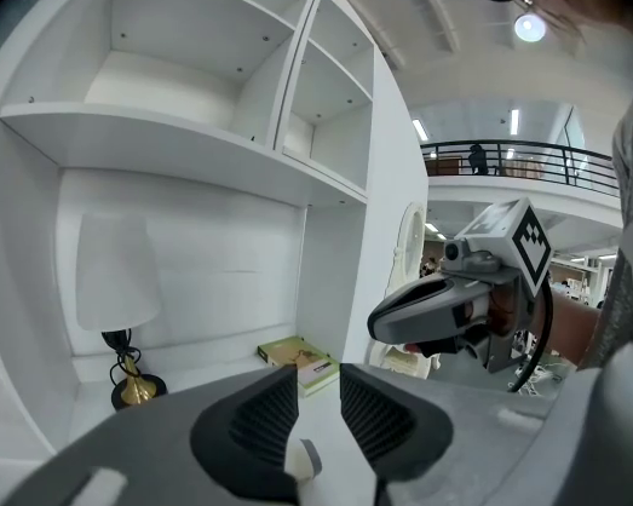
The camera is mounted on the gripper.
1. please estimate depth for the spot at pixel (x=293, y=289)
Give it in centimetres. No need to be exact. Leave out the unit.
65
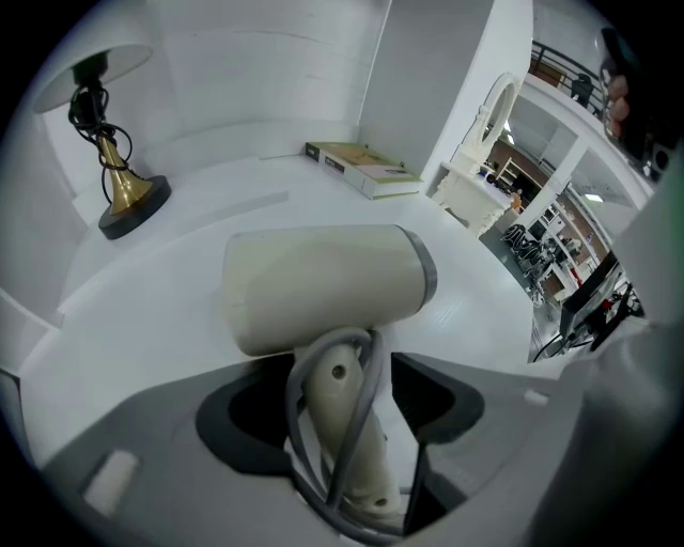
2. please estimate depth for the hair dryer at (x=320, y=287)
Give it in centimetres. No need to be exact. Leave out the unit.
7
